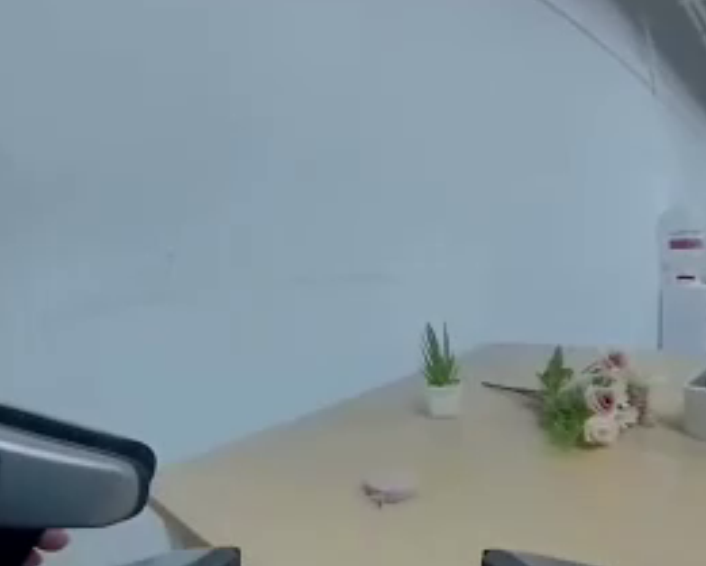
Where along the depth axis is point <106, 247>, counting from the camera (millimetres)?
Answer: 691 millimetres
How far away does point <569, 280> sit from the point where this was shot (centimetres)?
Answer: 155.2 centimetres
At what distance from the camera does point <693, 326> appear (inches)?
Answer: 83.0 inches
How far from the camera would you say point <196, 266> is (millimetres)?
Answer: 781 millimetres
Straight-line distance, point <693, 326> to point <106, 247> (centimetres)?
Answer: 294.6 centimetres
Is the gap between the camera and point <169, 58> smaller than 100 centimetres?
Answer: yes
